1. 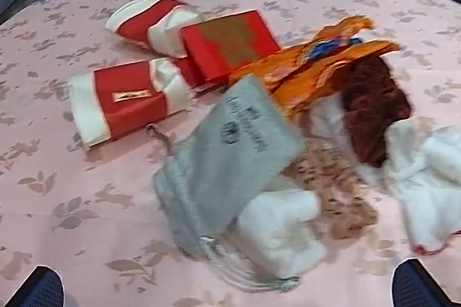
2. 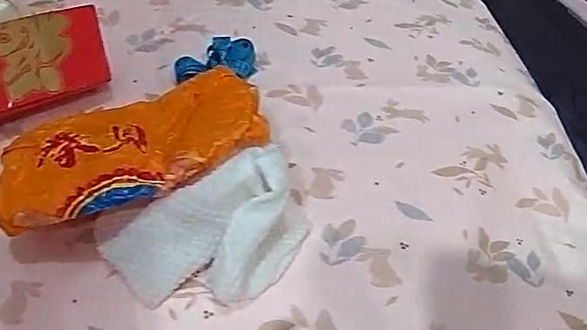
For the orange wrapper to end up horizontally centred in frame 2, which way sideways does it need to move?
right

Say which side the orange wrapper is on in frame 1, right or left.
right

